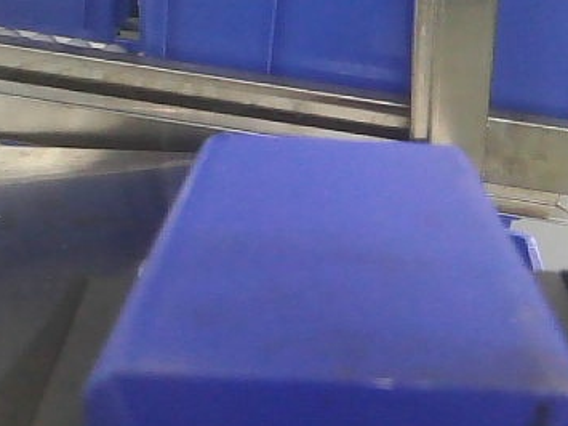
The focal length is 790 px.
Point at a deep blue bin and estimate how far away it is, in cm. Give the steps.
Pixel: (336, 345)
Opposite edges: (114, 329), (560, 329)
Apparent span = 560 - 114 = 446 px
True span ≈ 4.3 cm
Distance = focal length · true span / apparent span = 790 · 4.3 / 446 = 7.6 cm
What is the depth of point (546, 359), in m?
0.072
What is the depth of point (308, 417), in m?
0.069
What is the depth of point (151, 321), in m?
0.076
